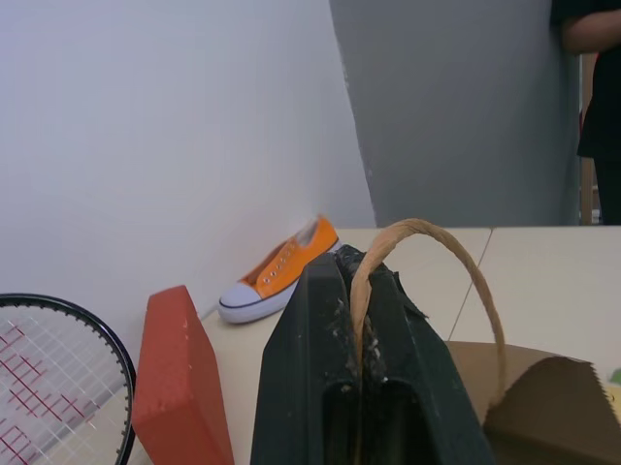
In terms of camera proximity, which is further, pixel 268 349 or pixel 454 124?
pixel 454 124

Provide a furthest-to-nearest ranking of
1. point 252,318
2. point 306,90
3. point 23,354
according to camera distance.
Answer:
point 306,90 > point 252,318 > point 23,354

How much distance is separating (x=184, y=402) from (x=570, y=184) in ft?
3.40

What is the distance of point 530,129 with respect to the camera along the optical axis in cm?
87.5

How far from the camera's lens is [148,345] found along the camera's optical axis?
1.340ft

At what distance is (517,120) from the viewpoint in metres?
0.87

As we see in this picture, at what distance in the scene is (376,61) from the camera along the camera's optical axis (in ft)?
2.92

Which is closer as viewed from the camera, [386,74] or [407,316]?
[407,316]

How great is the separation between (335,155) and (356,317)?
2.848 feet

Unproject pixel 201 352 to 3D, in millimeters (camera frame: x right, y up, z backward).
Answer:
(-126, -137, -439)

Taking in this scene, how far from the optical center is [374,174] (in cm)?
101.6

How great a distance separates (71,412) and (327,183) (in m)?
0.64

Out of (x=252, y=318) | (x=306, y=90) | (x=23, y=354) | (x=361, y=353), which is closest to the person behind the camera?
(x=361, y=353)

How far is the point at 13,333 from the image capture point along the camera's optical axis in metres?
0.41

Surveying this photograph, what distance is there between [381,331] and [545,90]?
3.311 feet

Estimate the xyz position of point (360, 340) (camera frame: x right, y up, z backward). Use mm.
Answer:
(8, -18, -63)

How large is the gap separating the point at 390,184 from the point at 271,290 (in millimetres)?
542

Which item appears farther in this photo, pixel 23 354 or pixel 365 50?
pixel 365 50

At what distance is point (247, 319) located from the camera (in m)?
0.59

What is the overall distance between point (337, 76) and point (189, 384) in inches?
30.66

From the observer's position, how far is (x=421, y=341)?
63mm

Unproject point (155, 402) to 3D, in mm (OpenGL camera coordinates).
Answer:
(-134, -147, -328)

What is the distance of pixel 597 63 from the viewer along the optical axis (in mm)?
834
